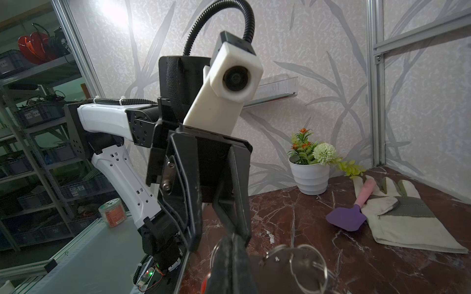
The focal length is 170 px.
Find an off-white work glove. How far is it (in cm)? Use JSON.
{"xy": [403, 223], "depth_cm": 38.4}
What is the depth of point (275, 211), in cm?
54.5
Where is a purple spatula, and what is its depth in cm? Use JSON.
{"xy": [346, 217], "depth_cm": 43.0}
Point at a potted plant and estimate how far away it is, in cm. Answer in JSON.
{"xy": [313, 157], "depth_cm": 53.3}
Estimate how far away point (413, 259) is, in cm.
31.8
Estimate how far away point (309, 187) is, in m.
0.554
